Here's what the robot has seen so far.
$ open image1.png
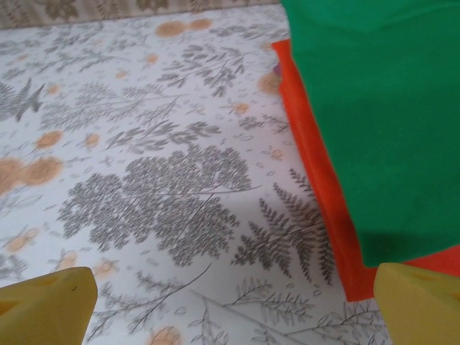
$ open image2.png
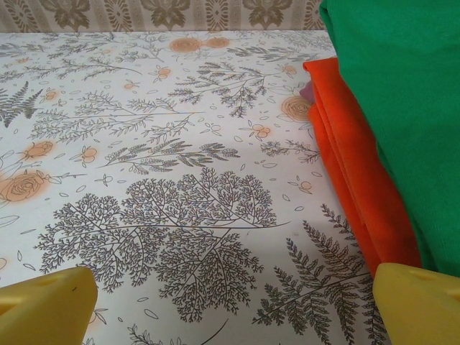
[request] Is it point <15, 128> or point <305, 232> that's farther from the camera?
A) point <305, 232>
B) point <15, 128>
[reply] B)
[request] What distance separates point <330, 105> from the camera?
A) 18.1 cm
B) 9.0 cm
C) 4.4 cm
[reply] A)
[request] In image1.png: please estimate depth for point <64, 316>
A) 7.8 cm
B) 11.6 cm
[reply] A)
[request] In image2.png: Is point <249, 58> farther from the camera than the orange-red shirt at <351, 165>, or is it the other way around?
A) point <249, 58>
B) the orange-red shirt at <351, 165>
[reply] A)
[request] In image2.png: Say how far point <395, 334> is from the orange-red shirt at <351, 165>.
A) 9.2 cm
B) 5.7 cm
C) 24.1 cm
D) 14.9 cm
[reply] A)
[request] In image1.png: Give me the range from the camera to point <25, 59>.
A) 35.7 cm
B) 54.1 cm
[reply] A)
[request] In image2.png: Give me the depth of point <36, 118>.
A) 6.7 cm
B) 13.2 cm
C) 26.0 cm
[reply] C)
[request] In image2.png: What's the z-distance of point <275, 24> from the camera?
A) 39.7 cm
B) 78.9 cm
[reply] A)
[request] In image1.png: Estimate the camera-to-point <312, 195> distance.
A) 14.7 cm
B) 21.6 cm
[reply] B)
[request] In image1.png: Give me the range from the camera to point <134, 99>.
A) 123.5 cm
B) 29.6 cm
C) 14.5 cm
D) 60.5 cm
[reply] B)
